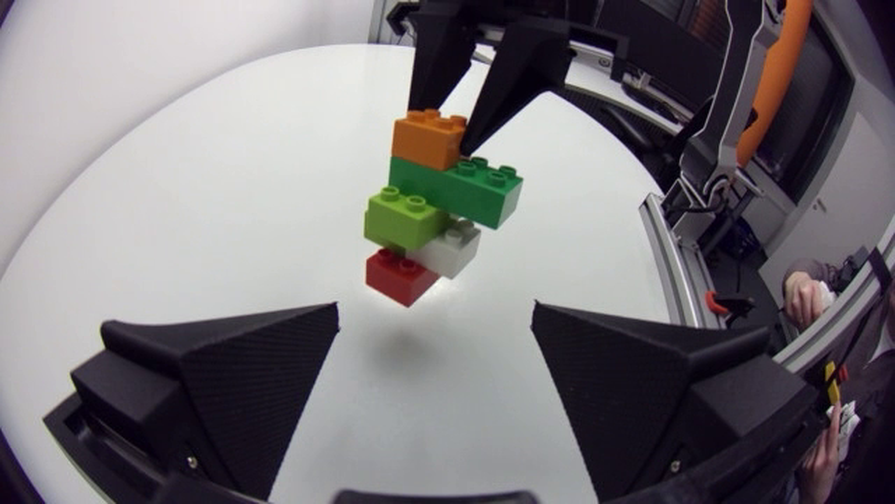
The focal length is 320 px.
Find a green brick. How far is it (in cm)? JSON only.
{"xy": [473, 191], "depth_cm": 14.1}
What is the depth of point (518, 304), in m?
0.280
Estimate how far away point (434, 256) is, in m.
0.164
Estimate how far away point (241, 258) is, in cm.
25.1
